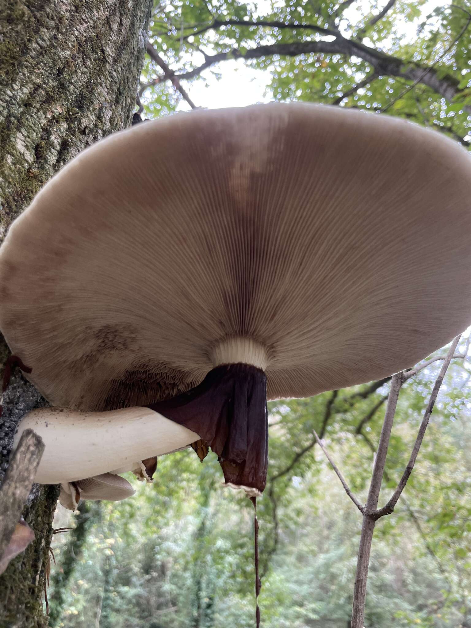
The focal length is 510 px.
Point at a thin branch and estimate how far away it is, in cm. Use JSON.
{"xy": [419, 436], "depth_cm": 28.5}
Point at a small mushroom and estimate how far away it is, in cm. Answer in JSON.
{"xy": [101, 441], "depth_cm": 22.0}
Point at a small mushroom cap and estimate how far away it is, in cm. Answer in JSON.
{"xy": [105, 488], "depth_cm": 29.9}
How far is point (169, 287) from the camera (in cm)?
23.6
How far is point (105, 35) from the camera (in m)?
0.304
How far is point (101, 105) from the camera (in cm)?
29.6
